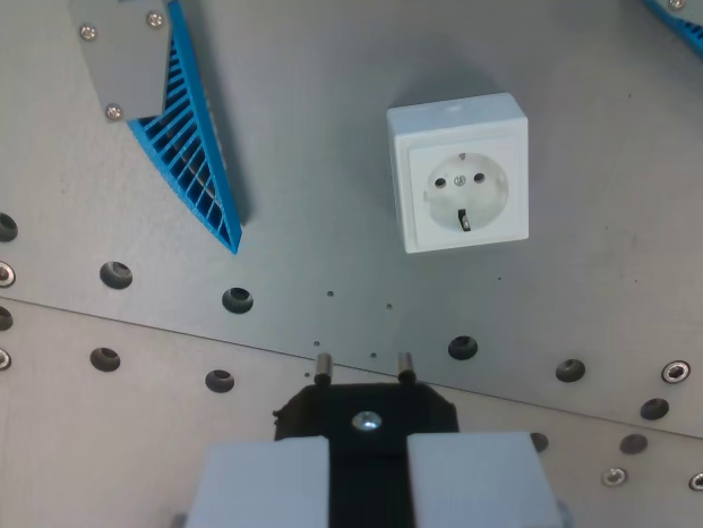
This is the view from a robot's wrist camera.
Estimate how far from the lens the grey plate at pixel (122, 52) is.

It's roughly 0.305 metres from the lens.

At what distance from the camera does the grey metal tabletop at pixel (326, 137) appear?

0.361 metres, roughly.

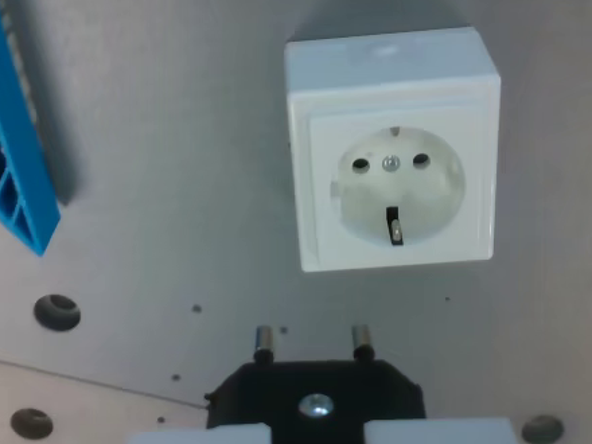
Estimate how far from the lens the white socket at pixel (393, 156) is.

It's roughly 0.255 metres from the lens.

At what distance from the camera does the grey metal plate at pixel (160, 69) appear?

0.277 metres, roughly.

